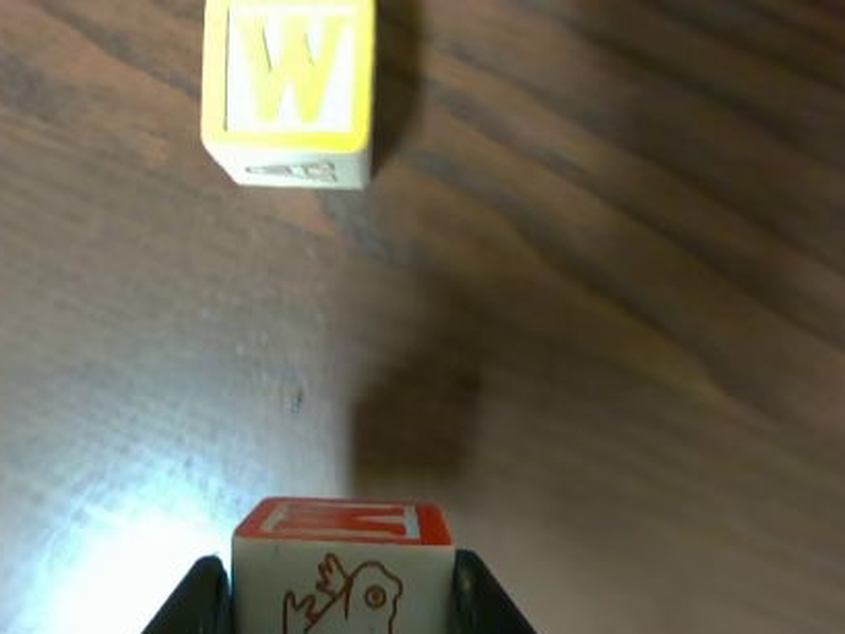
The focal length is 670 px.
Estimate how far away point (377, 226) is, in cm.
14.9
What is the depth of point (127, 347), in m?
0.15
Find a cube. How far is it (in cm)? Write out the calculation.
Pixel: (341, 560)
Edge pixels: (236, 620), (445, 620)
Size in pixels = 445 - 236 = 209 px
Actual size ~ 2.6 cm
Depth = focal length * actual size / size in pixels = 670 * 2.6 / 209 = 8.3 cm
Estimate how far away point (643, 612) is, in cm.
14.9
